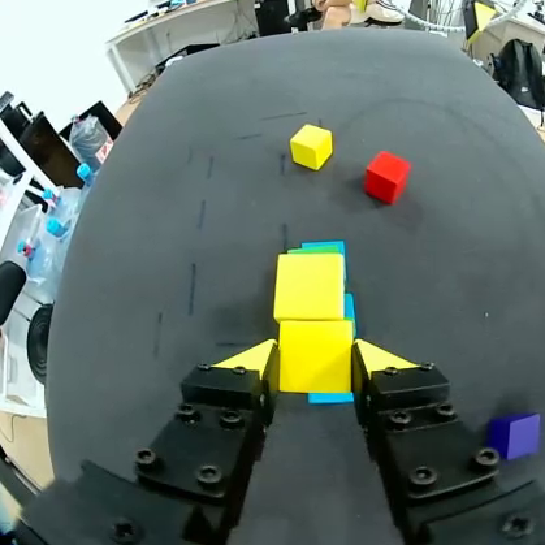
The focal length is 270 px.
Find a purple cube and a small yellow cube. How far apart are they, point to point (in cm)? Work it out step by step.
Purple cube: at (505, 435), depth: about 11.7 cm
Small yellow cube: at (308, 279), depth: about 12.1 cm
Difference across the image: about 17.8 cm
Depth difference = 12.1 - 11.7 = 0.4 cm
Total distance = sqrt(difference across the image^2 + depth difference^2) = sqrt(17.8^2 + 0.4^2) = 17.8 cm
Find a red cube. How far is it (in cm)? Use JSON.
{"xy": [386, 174], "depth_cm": 22.5}
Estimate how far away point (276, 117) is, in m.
0.326
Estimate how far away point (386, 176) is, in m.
0.224
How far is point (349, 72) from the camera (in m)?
0.378
